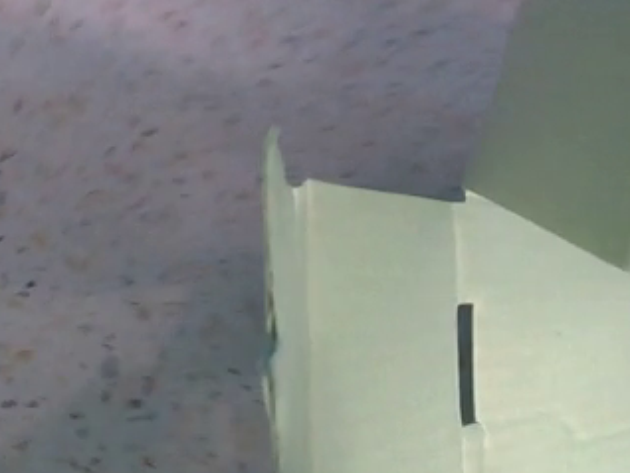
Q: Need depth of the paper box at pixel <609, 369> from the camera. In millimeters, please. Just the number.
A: 157
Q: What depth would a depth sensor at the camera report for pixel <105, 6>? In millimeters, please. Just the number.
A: 196
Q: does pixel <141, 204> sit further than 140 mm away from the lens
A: Yes
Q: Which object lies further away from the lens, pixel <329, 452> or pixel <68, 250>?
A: pixel <68, 250>
